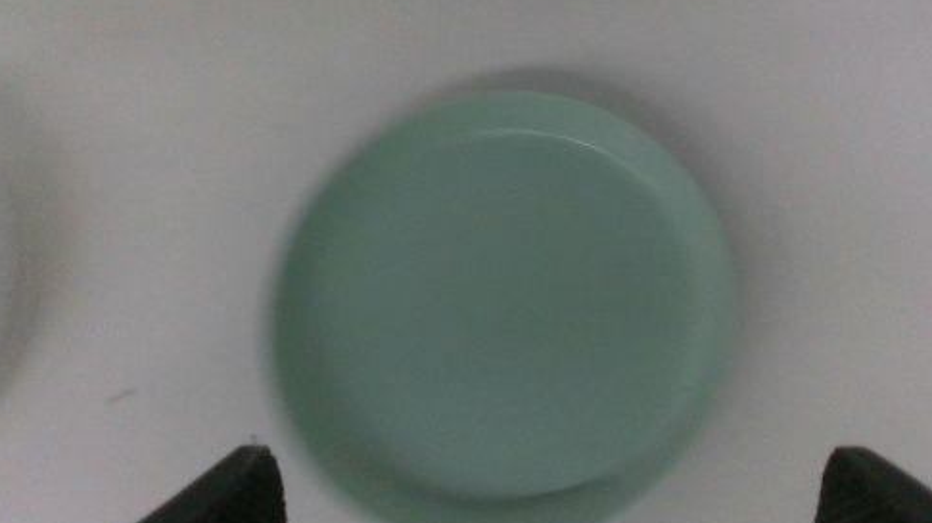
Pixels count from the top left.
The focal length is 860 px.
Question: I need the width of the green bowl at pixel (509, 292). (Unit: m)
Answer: approx. 0.182 meters

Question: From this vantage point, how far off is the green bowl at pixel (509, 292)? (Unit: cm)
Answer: approx. 36.5 centimeters

